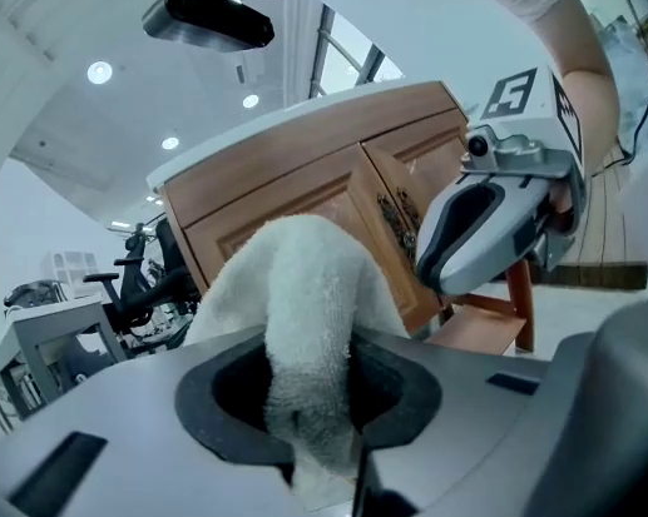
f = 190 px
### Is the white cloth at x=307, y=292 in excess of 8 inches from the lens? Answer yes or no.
No

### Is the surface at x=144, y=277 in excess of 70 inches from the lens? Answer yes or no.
No

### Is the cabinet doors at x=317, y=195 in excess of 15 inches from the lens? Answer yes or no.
No

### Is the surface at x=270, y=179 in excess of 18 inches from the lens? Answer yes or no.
No

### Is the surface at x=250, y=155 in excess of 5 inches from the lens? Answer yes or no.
Yes

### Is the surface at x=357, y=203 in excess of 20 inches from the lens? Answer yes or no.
No

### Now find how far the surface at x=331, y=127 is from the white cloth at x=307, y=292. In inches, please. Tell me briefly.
The white cloth at x=307, y=292 and the surface at x=331, y=127 sit about 10.2 inches from each other.

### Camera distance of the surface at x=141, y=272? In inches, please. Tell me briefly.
The distance from the camera to the surface at x=141, y=272 is 42.8 inches.

